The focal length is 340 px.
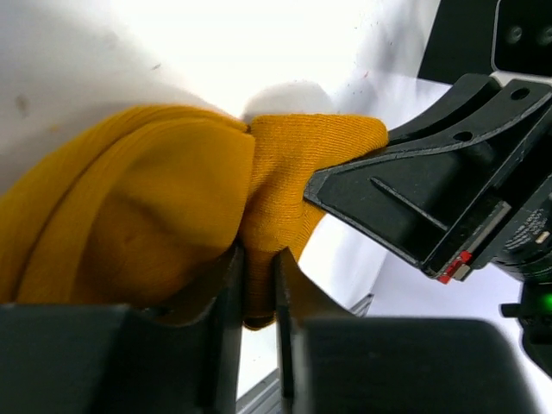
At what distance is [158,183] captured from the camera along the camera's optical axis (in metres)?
0.10

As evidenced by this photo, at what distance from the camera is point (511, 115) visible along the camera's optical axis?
147 millimetres

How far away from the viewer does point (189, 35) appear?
0.313ft

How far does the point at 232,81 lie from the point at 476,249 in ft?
0.46

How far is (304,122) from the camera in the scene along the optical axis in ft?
0.42

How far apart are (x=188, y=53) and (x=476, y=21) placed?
31.1 centimetres

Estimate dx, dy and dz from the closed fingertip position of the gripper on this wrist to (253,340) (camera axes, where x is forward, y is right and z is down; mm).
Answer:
(81, -9, 72)

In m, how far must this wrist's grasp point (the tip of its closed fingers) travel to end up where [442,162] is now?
0.10

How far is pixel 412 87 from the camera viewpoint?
34.1cm

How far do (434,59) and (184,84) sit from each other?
1.016ft

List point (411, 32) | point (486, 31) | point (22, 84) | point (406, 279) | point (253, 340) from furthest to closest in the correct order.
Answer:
point (406, 279), point (486, 31), point (411, 32), point (253, 340), point (22, 84)

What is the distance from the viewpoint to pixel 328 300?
0.08m

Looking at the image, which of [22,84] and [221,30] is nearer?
[22,84]

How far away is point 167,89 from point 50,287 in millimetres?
59

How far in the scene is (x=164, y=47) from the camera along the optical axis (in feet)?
0.30

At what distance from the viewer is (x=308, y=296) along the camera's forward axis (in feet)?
0.29

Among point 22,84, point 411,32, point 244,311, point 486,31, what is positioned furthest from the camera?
point 486,31

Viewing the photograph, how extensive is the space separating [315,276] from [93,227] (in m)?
0.24

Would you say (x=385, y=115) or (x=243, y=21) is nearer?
(x=243, y=21)

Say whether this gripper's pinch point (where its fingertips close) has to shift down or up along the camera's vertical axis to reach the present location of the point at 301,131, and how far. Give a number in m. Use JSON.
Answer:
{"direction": "up", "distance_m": 0.047}

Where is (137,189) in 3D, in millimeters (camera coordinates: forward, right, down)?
(91, -37, -5)

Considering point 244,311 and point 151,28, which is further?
point 244,311

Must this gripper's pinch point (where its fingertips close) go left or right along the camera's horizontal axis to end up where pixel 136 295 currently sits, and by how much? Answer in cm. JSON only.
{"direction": "left", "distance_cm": 3.5}

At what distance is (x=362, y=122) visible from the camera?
0.14 m

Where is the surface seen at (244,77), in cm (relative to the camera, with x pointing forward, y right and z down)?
(12.2, -1.1, -4.8)

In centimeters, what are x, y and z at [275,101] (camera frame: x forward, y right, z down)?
(14.4, 0.0, -4.6)

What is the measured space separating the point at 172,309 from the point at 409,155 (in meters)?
0.12
